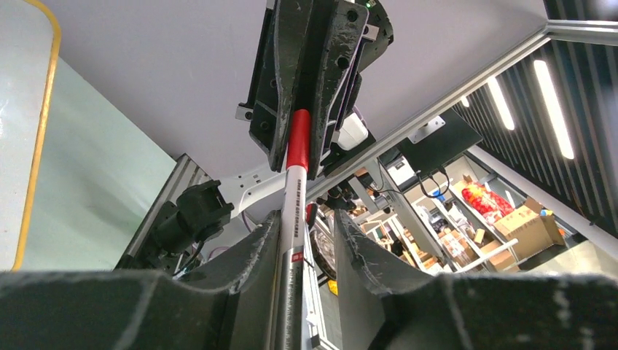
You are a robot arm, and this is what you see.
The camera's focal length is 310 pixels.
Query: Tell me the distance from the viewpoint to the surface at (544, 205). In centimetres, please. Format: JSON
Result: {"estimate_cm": 374.3}
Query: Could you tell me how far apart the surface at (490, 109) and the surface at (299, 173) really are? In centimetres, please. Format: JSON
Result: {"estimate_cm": 446.8}
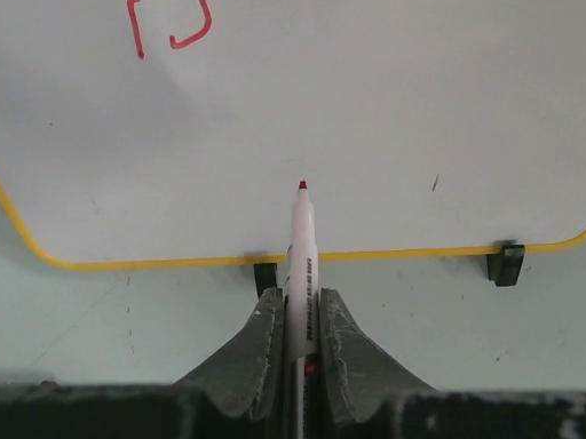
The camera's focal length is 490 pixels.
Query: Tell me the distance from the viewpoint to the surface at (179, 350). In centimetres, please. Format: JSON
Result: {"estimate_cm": 33.2}
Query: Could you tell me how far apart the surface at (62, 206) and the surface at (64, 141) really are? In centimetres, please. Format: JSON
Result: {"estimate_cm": 4.5}
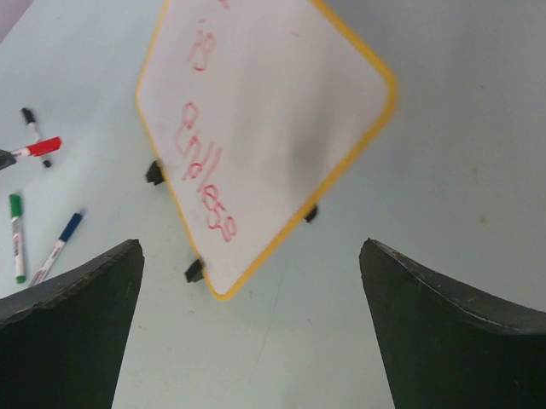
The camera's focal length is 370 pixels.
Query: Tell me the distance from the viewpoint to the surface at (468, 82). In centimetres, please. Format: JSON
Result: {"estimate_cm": 49.8}
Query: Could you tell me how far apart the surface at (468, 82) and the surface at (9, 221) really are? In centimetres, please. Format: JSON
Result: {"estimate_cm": 66.2}
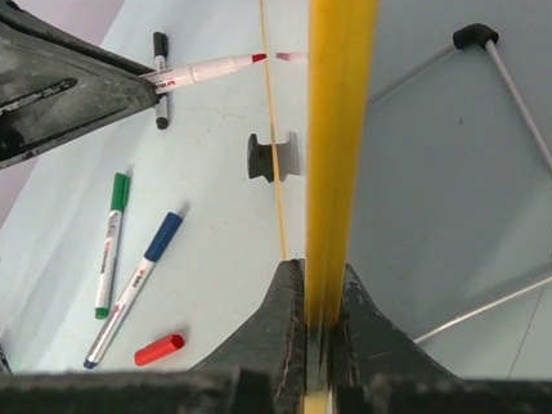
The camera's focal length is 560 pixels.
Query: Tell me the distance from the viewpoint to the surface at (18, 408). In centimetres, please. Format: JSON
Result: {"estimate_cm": 3.5}
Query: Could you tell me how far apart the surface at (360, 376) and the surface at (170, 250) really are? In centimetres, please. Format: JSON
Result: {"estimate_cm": 38.1}
